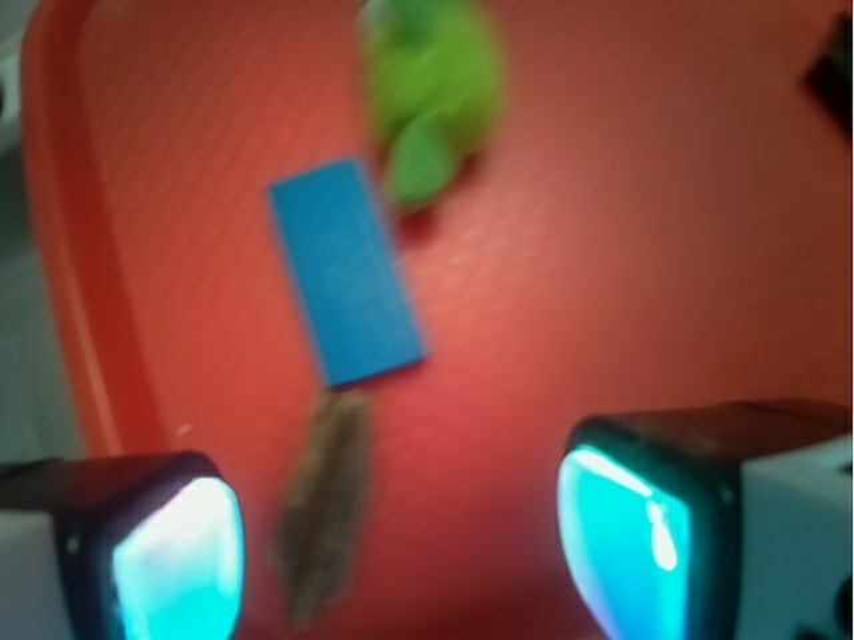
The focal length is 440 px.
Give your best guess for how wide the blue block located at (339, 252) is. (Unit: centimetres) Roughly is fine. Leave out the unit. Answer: 3
